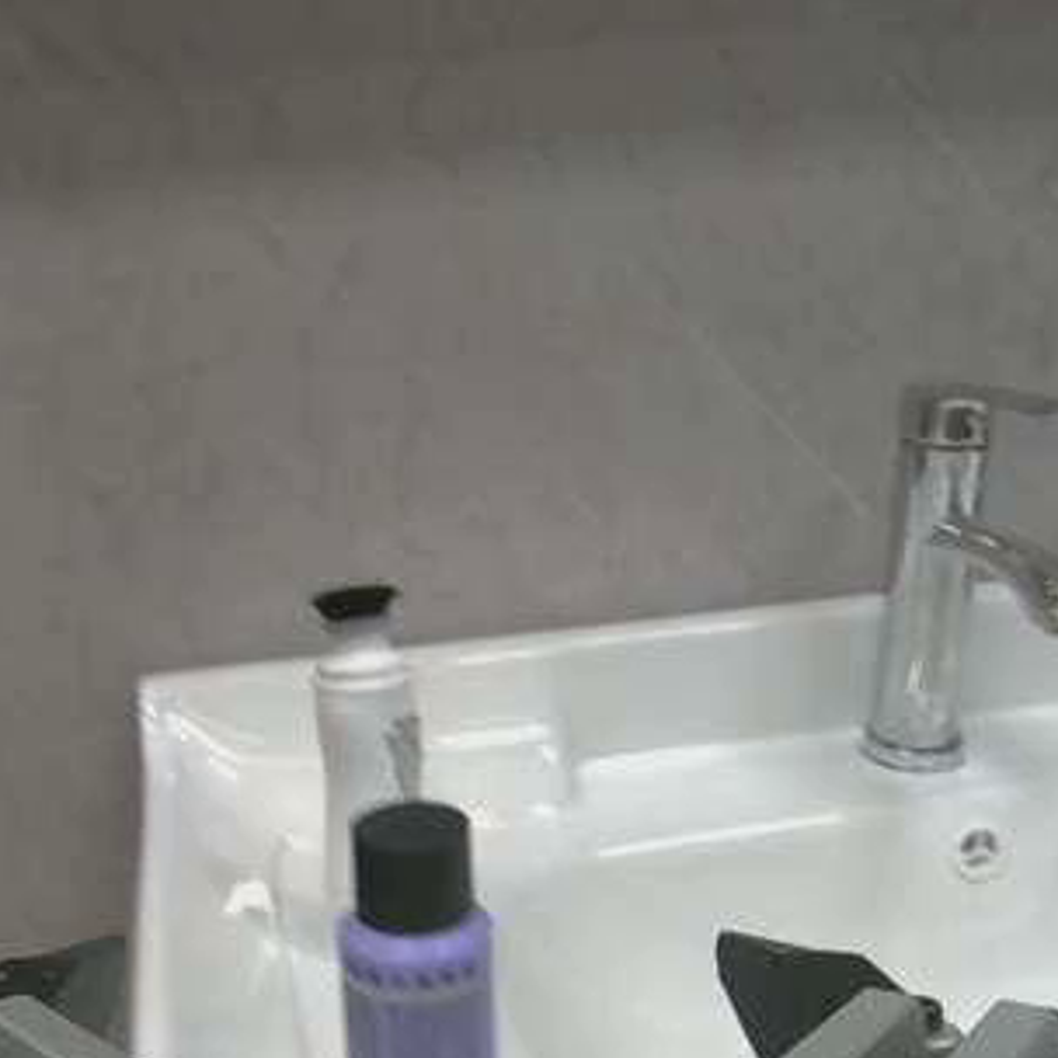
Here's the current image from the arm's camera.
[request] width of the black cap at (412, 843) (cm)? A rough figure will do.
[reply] 3 centimetres
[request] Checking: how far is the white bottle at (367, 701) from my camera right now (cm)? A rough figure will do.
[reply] 51 centimetres
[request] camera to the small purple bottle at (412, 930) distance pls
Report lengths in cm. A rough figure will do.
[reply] 37 centimetres
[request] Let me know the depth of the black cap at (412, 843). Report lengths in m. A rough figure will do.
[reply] 0.37 metres
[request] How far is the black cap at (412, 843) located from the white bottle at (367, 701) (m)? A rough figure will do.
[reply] 0.15 metres
